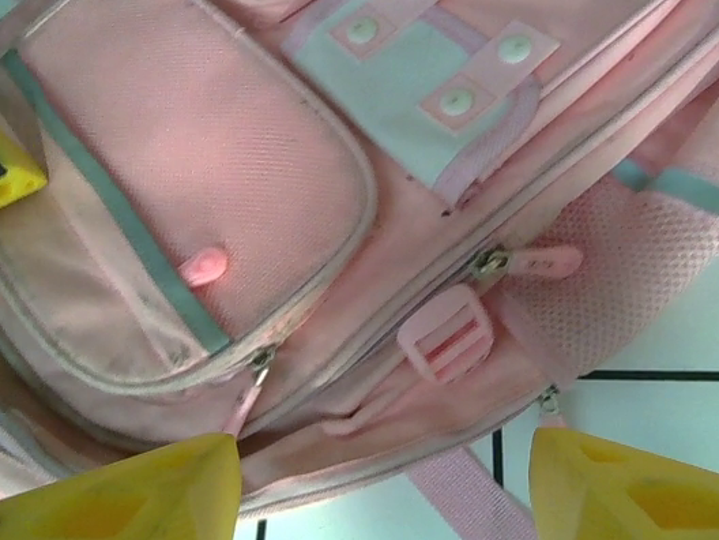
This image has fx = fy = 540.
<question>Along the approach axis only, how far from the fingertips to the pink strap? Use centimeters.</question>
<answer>7.7</answer>
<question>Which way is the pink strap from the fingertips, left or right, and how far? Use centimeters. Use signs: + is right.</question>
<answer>3.8</answer>
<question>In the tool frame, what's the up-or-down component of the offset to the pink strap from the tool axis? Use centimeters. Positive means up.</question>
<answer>-11.2</answer>
